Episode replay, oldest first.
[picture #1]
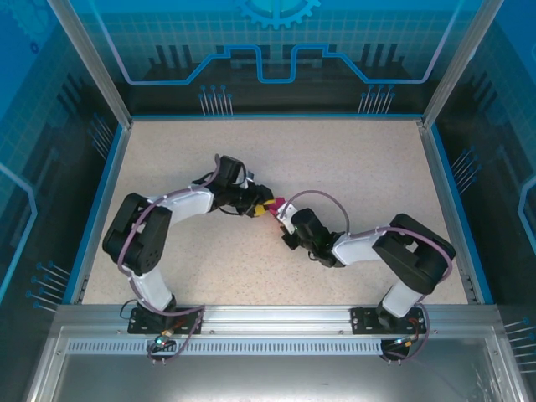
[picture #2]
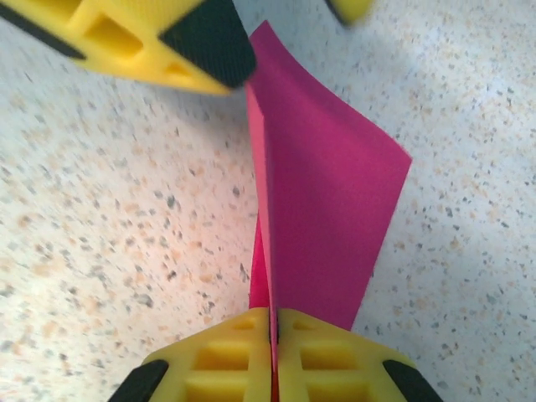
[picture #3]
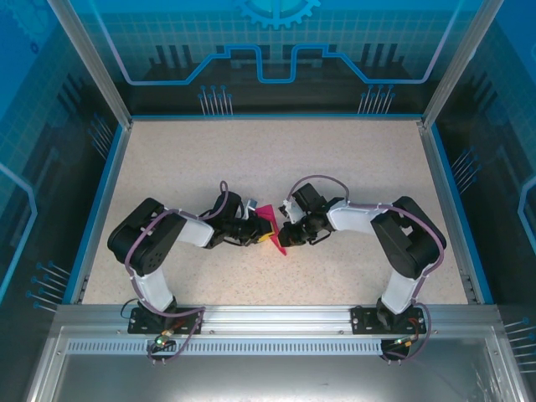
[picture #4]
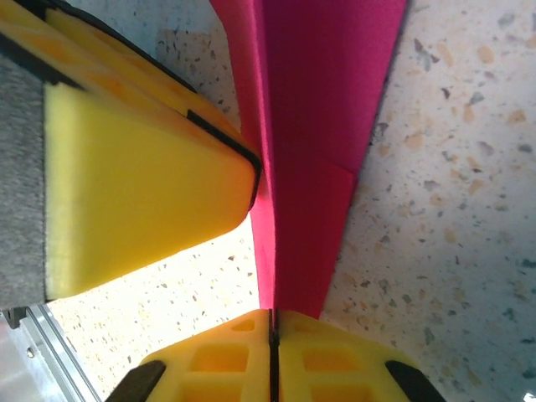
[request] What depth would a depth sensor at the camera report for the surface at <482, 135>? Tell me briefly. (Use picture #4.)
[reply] Looks like 6.4 cm.
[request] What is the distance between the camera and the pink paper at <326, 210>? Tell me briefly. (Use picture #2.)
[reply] Maybe 14.0 cm.
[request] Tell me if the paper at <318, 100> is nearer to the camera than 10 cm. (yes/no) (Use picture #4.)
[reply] yes
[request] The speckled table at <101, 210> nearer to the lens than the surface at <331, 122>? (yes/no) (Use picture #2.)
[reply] yes
